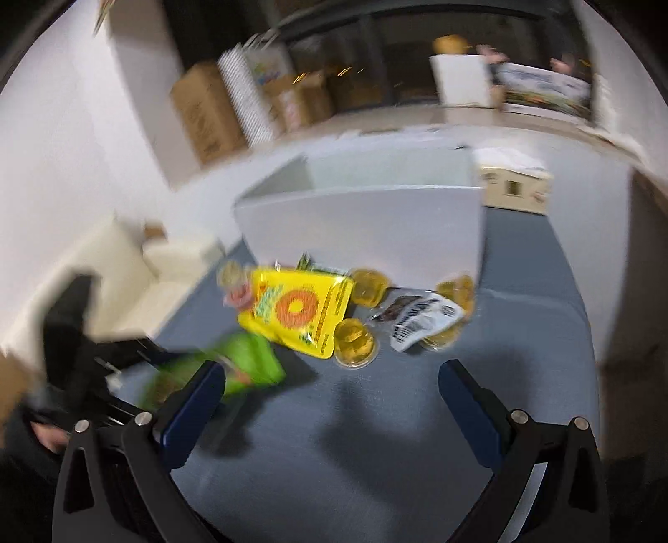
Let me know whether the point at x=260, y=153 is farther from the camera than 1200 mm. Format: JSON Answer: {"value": false}
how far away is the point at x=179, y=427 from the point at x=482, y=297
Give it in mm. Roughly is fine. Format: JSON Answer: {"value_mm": 276}
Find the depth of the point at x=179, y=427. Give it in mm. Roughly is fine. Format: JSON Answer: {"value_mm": 66}
